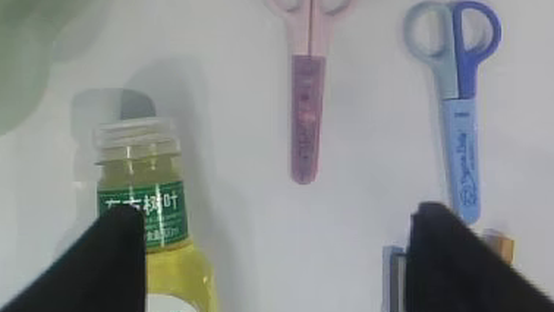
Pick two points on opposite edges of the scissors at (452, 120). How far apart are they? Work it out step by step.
Real size ≈ 10.9 cm
Opposite edges: (452, 3), (452, 199)
Size in the image = 199 - 3 = 196 px
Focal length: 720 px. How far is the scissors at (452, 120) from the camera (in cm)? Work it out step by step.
Distance from the camera = focal length × real size / size in the image = 720 × 10.9 / 196 = 40.0 cm
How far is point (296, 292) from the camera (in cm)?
38.2
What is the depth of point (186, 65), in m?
0.382
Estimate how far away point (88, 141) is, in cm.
37.2
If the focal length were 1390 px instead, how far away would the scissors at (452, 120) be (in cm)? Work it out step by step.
Distance from the camera = focal length × real size / size in the image = 1390 × 10.9 / 196 = 77.3 cm
